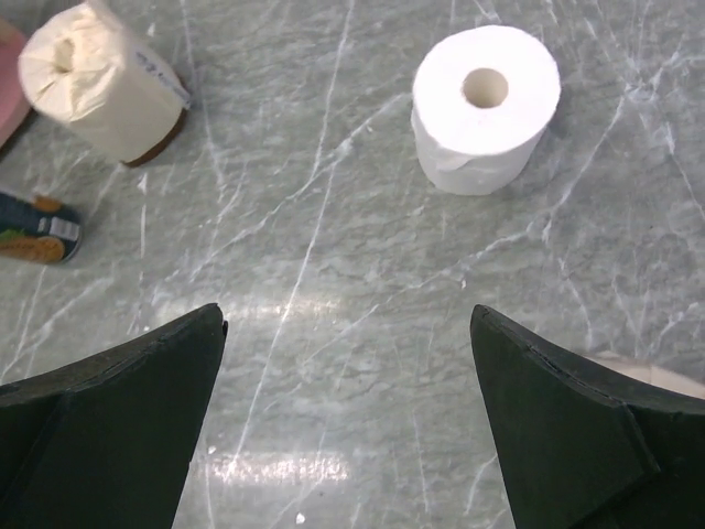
With the picture turned half a revolution, where would the gripper lie relative to the cream roll @ column 99, row 77, right or left?
left
To bring the cream roll @ column 99, row 77 and the gripper together by moving only the gripper, which way should it go in the camera view: right or left?
left
